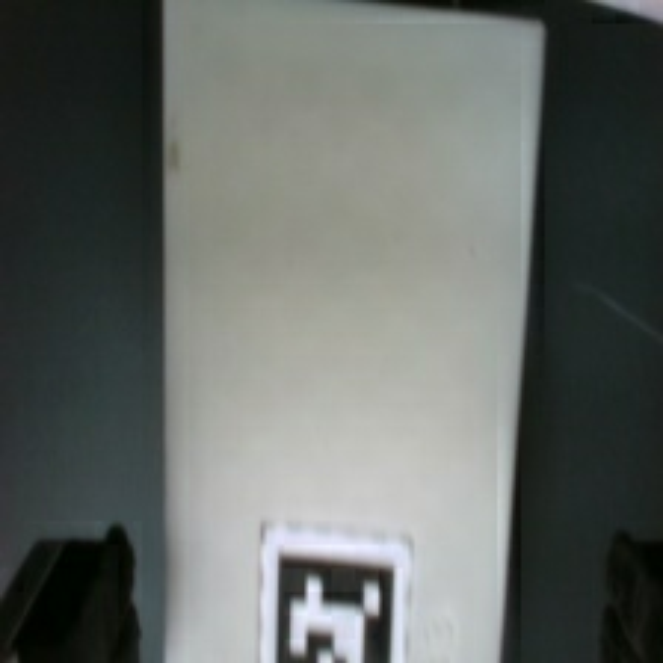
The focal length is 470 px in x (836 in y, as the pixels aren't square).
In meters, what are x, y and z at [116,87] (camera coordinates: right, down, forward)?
(-0.048, -0.029, 0.103)

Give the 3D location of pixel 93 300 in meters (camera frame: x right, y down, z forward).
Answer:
(-0.056, -0.003, 0.109)

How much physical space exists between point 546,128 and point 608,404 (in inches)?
1.56

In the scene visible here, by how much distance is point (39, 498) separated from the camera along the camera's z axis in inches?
4.44

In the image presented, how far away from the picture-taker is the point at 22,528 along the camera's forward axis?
11.3cm

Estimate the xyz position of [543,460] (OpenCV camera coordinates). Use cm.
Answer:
(4.9, 1.8, 11.1)

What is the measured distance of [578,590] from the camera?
0.377 ft

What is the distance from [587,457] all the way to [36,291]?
0.428 feet

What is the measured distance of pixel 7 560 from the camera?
11.4 centimetres

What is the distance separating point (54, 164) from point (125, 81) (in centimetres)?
2.0

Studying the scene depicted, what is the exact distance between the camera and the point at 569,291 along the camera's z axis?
107 millimetres

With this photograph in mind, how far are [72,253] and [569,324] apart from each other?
0.375ft

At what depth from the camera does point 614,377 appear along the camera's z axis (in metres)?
0.110

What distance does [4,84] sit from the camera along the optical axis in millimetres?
103

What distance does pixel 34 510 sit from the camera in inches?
4.44

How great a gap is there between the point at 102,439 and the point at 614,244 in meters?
0.122

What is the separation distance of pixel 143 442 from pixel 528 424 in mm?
92

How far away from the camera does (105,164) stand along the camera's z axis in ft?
0.344
